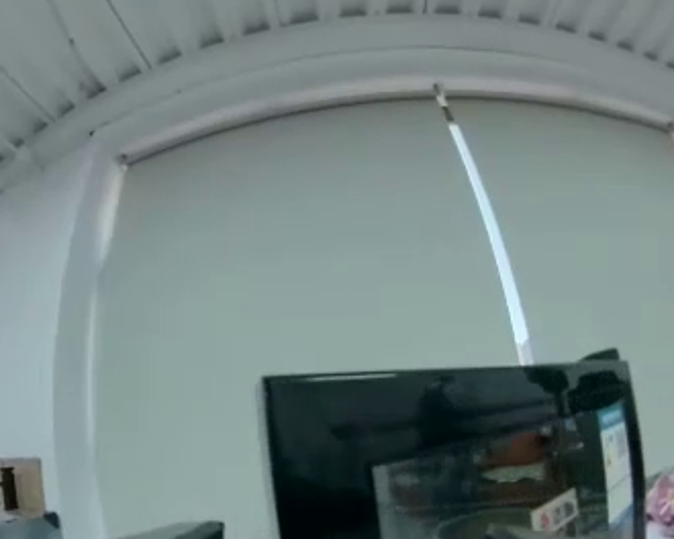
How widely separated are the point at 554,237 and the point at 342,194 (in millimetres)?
905

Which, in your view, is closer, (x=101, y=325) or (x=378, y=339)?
(x=378, y=339)

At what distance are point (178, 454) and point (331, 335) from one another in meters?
0.72

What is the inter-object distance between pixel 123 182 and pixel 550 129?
2260mm

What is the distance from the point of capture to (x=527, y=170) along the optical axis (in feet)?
4.43

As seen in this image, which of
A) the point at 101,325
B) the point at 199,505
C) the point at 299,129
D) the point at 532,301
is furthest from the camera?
the point at 299,129

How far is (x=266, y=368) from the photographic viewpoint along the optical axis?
1.03 metres

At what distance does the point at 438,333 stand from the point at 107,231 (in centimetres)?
161.7

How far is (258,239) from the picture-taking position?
4.202 feet

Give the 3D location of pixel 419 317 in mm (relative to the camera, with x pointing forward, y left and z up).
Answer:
(1070, -294, -161)

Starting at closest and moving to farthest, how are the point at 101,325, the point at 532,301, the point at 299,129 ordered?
the point at 532,301 < the point at 101,325 < the point at 299,129

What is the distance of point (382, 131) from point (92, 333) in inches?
63.17

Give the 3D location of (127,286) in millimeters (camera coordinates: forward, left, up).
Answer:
(1263, 929, -26)

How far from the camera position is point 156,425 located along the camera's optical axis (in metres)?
0.97

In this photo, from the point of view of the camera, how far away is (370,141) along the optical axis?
147.7 cm

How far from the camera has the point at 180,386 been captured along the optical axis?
1.03 meters

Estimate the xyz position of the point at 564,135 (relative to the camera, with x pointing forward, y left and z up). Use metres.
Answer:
(1.463, -1.172, 0.794)

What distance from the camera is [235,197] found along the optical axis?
4.598ft

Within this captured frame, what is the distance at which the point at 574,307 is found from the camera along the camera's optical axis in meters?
1.03

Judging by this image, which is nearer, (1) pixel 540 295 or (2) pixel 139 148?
(1) pixel 540 295

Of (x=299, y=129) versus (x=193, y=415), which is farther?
(x=299, y=129)

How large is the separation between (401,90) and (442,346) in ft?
4.34

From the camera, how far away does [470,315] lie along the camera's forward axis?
3.466ft
